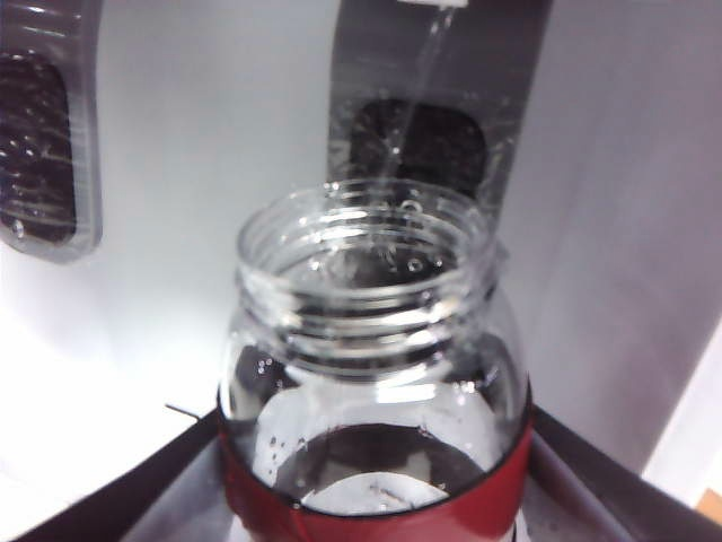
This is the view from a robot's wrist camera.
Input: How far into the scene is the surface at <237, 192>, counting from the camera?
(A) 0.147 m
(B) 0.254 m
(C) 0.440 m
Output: A
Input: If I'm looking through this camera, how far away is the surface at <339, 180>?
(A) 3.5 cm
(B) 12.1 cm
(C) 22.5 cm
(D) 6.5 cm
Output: B
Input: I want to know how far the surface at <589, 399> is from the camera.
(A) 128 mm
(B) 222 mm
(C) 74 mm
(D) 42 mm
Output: A
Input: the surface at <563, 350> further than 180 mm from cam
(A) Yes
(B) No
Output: B
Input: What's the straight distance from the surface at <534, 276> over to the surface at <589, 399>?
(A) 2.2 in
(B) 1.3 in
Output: B
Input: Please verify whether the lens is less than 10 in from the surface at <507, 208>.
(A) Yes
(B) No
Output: A
